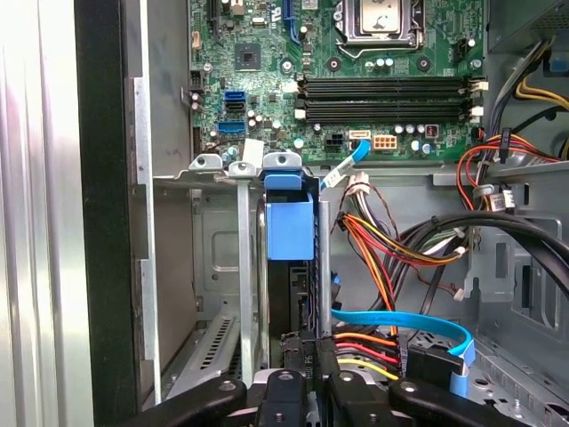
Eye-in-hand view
> Does the spot at (135, 39) fall at a range of less than 60 mm from the camera? Answer yes or no.
no
> How far from the camera would you say the spot at (238, 341) is?
260 mm
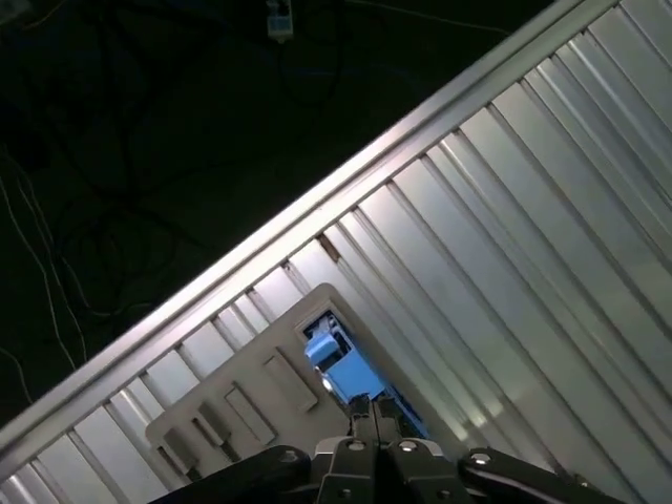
> Does the spot at (579, 322) fall at a range of less than 210 mm from the camera? Answer yes or no.
no
> How far from the camera would you say the spot at (542, 43) is?
389 mm
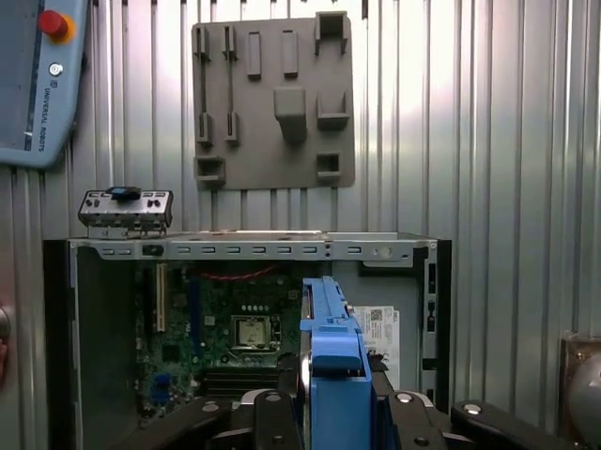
> Does the spot at (263, 396) fall at a range of less than 60 mm from the camera? Answer yes or no.
no
> How far from the camera would you say the spot at (551, 270) is?
477 mm
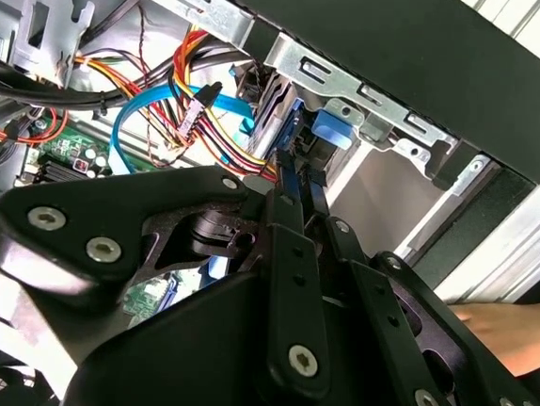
> Does the spot at (333, 376) fall at a range of less than 40 mm from the camera? Answer yes or no.
no
> How far from the camera would you say the spot at (422, 311) is?
104 mm
